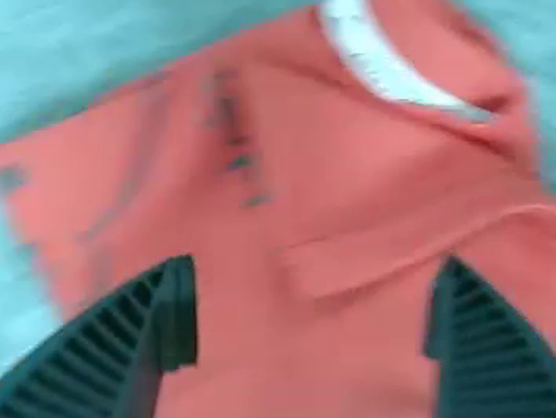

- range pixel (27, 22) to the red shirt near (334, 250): 0.124 metres.
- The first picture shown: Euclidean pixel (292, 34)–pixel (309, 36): 0.005 metres.
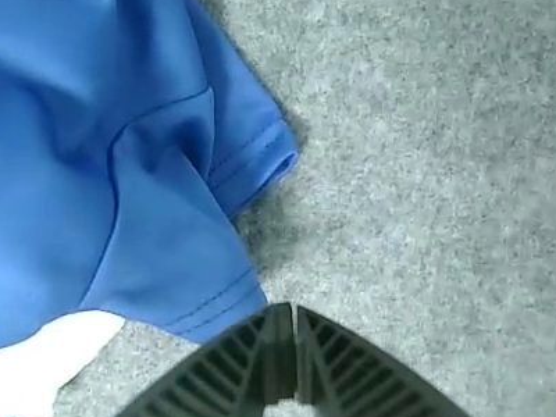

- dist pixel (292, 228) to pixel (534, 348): 0.108 metres.
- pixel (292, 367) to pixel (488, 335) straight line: 0.148 metres.
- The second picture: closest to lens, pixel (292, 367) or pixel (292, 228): Pixel (292, 367).
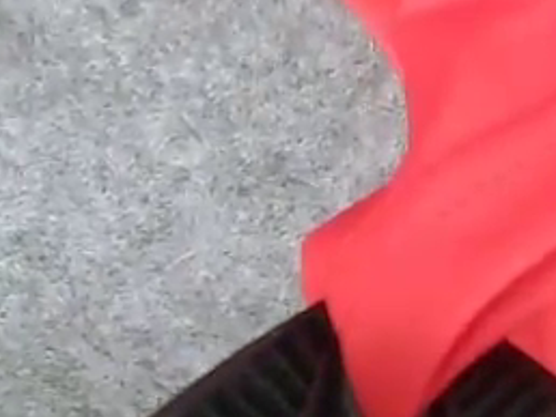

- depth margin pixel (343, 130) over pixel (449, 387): 0.085 metres.
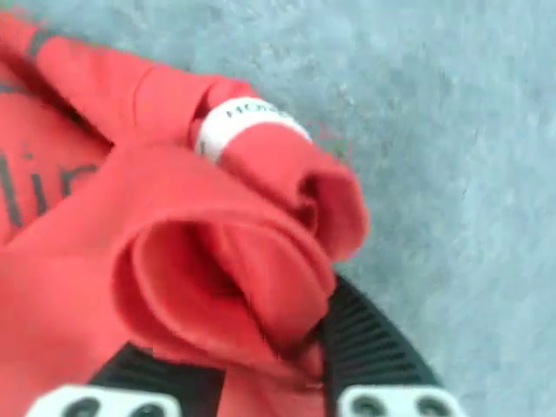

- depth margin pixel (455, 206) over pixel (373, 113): 0.027 metres.
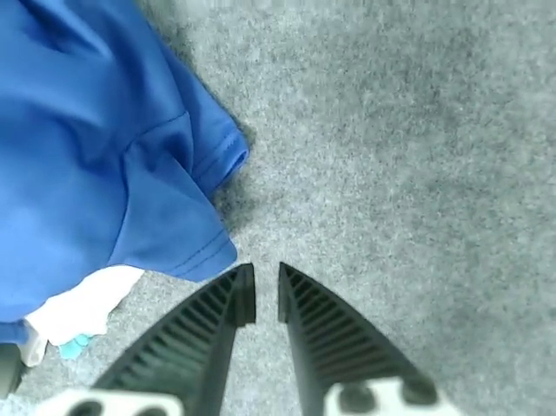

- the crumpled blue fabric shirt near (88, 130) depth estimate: 0.160 metres.
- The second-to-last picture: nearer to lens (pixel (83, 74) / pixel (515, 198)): Pixel (83, 74).
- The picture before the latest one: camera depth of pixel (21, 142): 0.124 metres.
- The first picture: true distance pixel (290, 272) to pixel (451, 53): 0.083 metres.
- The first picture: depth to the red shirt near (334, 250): 0.224 metres.
